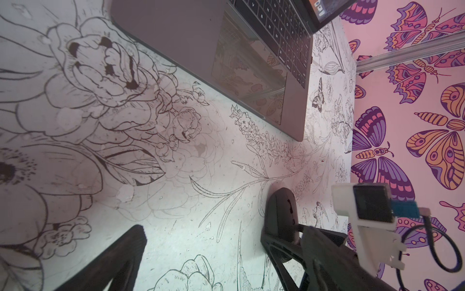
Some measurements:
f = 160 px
(1) Distance of the trackpad at x=249, y=76 from the lens in inches?
Solution: 7.9
(2) Compute the up-down displacement of the trackpad at x=249, y=76 from the gripper's pointing axis in the end effector's frame. (in inches) Use signs: + is down.
Solution: -2.6
(3) Is the trackpad at x=249, y=76 left or right of the gripper, and by how much in inches? Positive means right.
Solution: +1.2
